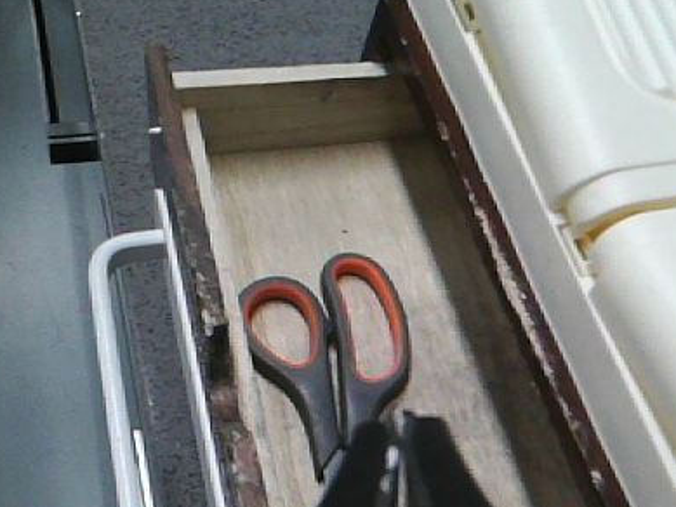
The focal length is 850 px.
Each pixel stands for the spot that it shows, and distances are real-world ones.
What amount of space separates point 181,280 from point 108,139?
0.26 m

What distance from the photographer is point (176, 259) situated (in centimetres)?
33.6

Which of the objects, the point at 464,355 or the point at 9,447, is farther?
the point at 9,447

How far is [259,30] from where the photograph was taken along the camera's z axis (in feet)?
2.13

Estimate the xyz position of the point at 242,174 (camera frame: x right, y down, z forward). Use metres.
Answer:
(-0.047, -0.039, 0.429)

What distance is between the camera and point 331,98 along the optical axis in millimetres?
416

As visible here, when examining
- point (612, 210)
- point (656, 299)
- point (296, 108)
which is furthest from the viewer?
point (296, 108)

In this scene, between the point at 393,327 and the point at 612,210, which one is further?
the point at 393,327

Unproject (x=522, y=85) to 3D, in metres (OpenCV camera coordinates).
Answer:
(0.067, -0.061, 0.304)

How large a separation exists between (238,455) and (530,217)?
0.13 meters

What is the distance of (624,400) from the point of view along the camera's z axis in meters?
0.26

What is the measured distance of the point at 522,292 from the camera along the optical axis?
310 millimetres

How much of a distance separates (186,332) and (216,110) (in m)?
0.12

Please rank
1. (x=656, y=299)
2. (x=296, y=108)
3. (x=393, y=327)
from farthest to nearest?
(x=296, y=108) → (x=393, y=327) → (x=656, y=299)

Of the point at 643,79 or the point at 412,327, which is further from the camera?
the point at 412,327

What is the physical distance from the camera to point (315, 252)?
412 millimetres

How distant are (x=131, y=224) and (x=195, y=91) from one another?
0.17 meters

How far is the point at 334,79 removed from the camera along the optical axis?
1.334ft

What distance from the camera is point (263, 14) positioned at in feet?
2.16

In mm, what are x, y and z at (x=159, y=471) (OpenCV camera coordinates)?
(-94, 115, 461)

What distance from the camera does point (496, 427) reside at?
37.6 centimetres

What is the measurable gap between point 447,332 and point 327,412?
0.249ft

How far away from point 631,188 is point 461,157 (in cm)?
8.3
